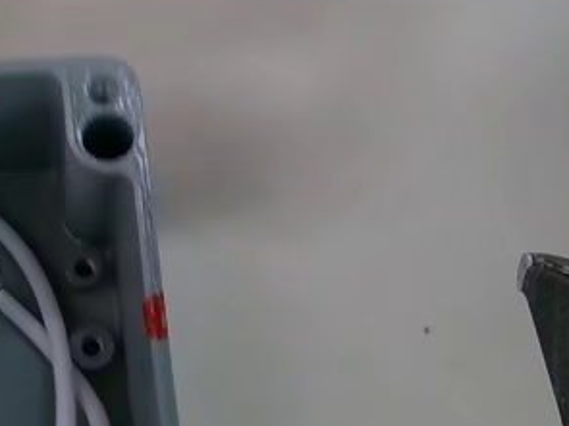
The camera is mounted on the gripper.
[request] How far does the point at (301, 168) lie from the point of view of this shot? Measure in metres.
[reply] Somewhere near 0.163m.
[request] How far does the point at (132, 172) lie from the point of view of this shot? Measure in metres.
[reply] Somewhere near 0.109m.
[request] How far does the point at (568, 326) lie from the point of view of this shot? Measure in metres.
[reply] Somewhere near 0.094m.
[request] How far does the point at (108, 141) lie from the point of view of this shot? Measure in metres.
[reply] Somewhere near 0.115m.
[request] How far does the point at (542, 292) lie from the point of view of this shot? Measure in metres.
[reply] Somewhere near 0.099m.
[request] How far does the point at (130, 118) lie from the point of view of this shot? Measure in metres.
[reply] Somewhere near 0.111m.
